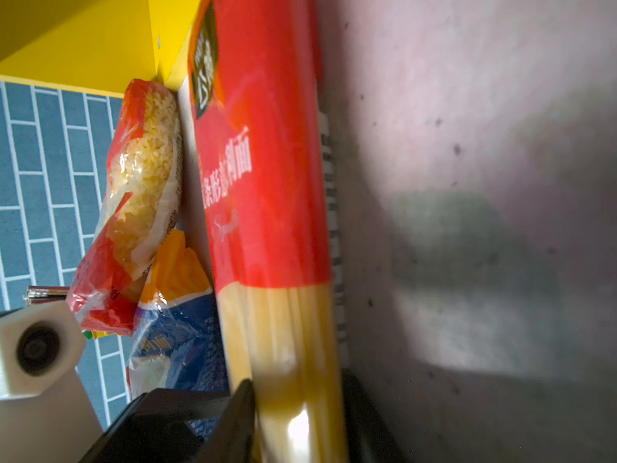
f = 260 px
### Camera distance of the spot at pixel (93, 252)?
1) 16.3 centimetres 2) 10.0 centimetres
1

### If you stretched a string from the spot at pixel (371, 374) straight to the spot at pixel (120, 60), how long would it be?
1) 31.4 centimetres 2) 15.5 centimetres
1

### Quick check: how far is the spot at pixel (93, 252) from the spot at pixel (55, 92)?
1) 120.7 centimetres 2) 58.6 centimetres
2

### the depth at the spot at pixel (120, 60)?
1) 23.8 centimetres 2) 50.2 centimetres
1

### Compared with the spot at pixel (472, 174), is the spot at pixel (55, 92) farther from the camera?
1) No 2) Yes
2

### What is the depth value of the spot at pixel (18, 296)?
1) 124.3 centimetres 2) 46.4 centimetres 3) 203.4 centimetres 4) 75.9 centimetres
2

